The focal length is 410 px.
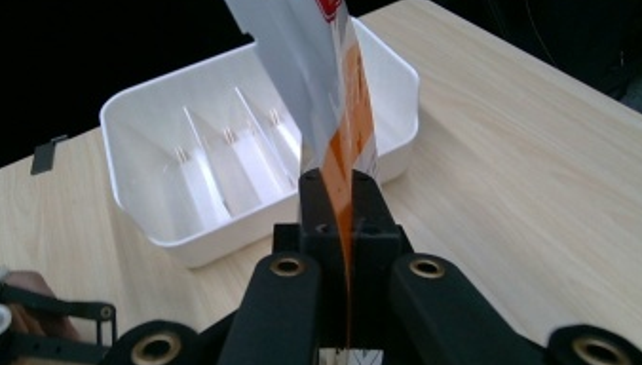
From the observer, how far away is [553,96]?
41.6 cm

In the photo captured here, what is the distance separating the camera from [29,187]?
408 mm

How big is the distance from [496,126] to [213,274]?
289 mm

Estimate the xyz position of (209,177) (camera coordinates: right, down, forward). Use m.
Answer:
(-0.107, -0.005, 0.389)

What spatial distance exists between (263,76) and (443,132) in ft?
0.585

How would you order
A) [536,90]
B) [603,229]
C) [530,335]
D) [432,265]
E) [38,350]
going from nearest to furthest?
[432,265] < [38,350] < [530,335] < [603,229] < [536,90]

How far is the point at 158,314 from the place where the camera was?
30.8 centimetres

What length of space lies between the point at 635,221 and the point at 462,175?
0.407 feet

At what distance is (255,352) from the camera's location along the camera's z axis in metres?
0.054

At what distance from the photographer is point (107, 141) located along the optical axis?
0.979ft

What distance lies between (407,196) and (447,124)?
0.318ft

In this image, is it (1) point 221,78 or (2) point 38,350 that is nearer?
(2) point 38,350

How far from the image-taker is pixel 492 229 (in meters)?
0.329

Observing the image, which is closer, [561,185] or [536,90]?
[561,185]

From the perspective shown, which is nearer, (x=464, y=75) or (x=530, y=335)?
(x=530, y=335)

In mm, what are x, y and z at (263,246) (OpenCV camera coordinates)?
(-48, 52, 336)

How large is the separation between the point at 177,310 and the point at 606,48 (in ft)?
4.296

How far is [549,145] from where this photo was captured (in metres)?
0.377

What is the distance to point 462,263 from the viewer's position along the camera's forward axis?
0.313m

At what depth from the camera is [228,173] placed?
1.269 feet

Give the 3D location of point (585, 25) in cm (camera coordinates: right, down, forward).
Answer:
(71.6, -42.6, 115.2)

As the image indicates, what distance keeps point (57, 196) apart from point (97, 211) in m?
0.056

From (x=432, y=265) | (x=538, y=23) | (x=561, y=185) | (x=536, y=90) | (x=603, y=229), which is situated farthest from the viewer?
(x=538, y=23)
